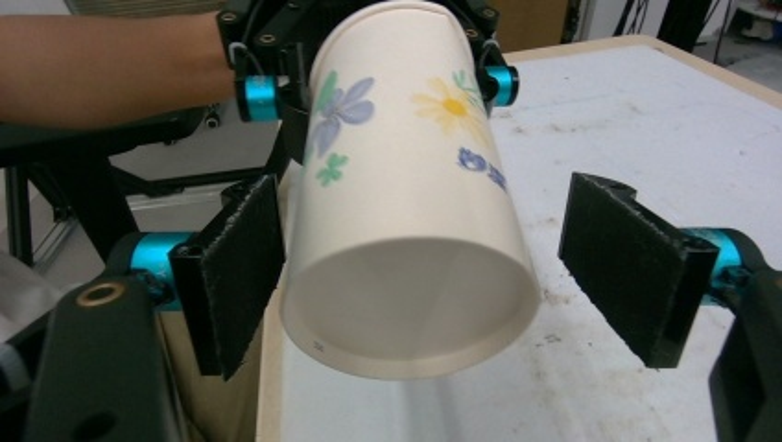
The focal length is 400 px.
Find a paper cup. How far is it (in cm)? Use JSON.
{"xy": [412, 295], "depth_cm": 8.9}
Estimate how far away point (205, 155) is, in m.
1.570
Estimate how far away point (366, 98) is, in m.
0.095
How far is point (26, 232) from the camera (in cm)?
112.6
